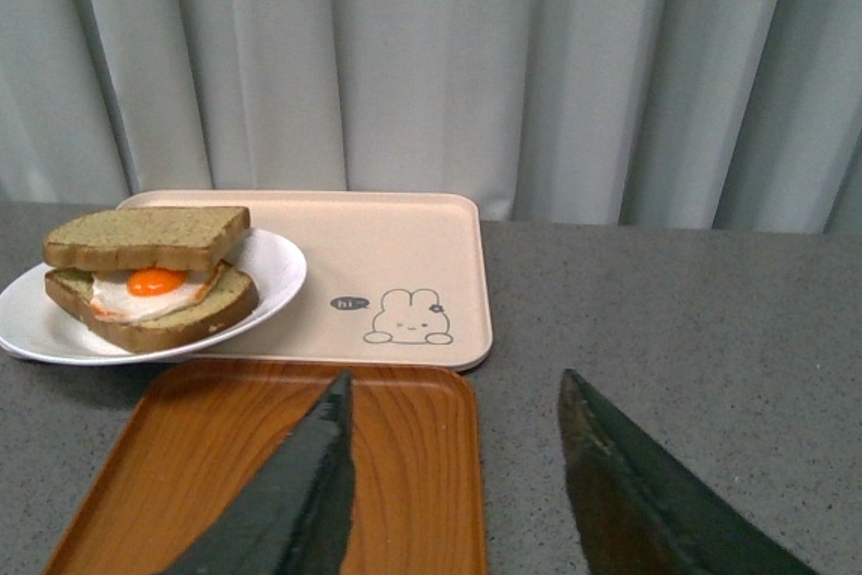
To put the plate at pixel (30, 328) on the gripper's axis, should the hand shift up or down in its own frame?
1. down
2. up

1

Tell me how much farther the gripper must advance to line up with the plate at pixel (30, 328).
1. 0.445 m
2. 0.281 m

2

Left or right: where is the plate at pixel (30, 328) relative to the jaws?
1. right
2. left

2

